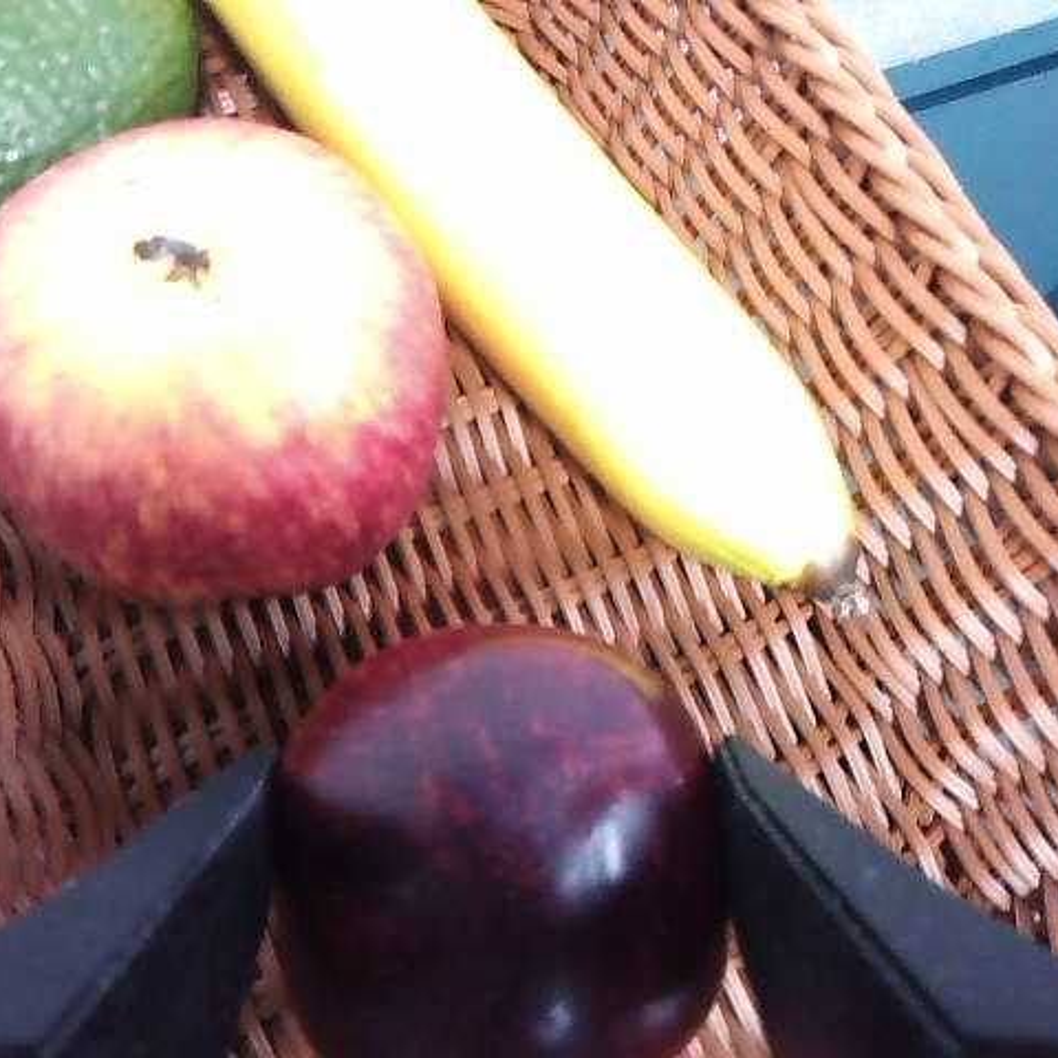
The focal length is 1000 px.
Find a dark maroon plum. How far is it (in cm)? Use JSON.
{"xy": [497, 854], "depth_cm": 10.0}
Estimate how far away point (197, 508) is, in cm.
13.2
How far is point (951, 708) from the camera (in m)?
0.173
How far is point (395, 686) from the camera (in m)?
0.114
